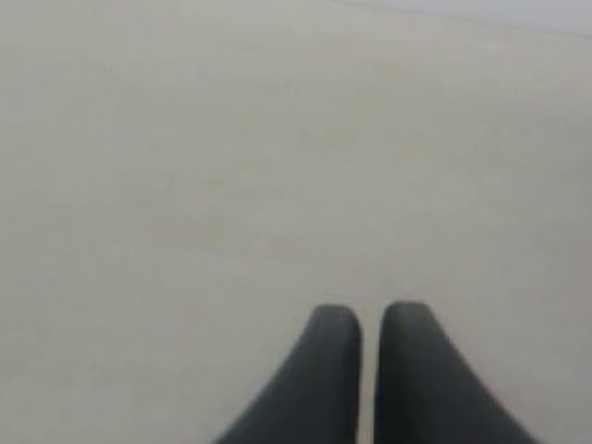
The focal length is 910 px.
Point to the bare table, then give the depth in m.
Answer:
(69,165), 0.491 m

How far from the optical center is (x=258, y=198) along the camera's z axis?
0.475m

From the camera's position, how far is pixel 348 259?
43.7 centimetres

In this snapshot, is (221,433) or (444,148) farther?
(444,148)

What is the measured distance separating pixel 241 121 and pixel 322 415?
46.0 cm

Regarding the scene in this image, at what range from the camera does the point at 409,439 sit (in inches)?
3.34

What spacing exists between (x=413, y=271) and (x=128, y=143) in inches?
7.14

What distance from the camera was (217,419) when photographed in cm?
35.6

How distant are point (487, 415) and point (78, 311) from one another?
0.333 metres

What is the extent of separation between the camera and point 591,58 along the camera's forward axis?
64.2 cm

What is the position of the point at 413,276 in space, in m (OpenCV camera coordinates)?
(0.056, 0.026, 0.429)

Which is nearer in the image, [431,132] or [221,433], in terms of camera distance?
[221,433]

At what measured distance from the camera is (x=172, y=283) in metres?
0.418

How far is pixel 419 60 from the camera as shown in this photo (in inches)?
24.44

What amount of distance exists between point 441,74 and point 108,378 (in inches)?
13.02

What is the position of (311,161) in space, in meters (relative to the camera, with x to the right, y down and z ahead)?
(0.009, -0.034, 0.507)

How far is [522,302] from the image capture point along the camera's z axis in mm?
418

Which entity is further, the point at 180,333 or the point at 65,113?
the point at 65,113
